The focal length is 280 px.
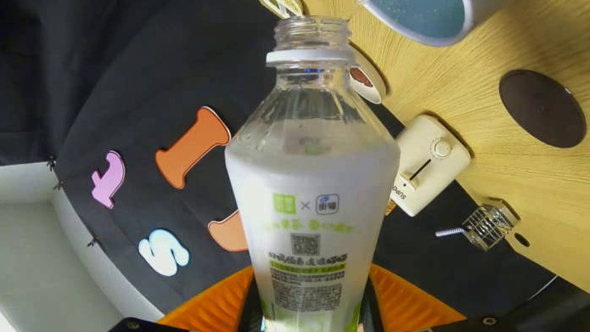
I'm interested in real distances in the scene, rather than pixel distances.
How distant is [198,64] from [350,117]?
0.909m

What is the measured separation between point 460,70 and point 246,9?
793 mm

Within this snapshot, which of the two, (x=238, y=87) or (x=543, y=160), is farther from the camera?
(x=238, y=87)

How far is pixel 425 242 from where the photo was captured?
0.698 metres

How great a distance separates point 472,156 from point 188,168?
2.629 ft

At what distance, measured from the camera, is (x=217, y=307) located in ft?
0.325

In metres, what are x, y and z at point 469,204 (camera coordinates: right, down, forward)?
(0.483, 0.131, 0.660)

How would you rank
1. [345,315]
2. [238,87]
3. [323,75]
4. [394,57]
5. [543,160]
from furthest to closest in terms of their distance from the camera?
[238,87] > [394,57] > [543,160] > [345,315] > [323,75]

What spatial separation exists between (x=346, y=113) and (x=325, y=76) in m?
0.015

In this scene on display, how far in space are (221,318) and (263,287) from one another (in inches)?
0.98

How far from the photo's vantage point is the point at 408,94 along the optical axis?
422mm

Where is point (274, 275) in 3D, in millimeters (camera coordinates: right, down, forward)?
(-8, 47, 97)

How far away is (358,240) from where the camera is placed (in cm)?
8.9

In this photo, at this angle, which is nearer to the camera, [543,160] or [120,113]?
[543,160]

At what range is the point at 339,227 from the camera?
0.082 meters

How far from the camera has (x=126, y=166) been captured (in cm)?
95.1

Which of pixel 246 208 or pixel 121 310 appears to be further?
pixel 121 310

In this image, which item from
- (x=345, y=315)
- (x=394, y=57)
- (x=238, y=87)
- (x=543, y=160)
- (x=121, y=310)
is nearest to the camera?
(x=345, y=315)

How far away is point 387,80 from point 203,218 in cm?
73.0

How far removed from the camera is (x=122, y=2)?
0.755 metres

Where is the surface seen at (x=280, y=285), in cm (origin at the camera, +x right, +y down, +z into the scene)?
(-0.6, 5.3, 9.8)

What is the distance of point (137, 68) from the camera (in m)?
0.896

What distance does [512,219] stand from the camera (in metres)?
0.428
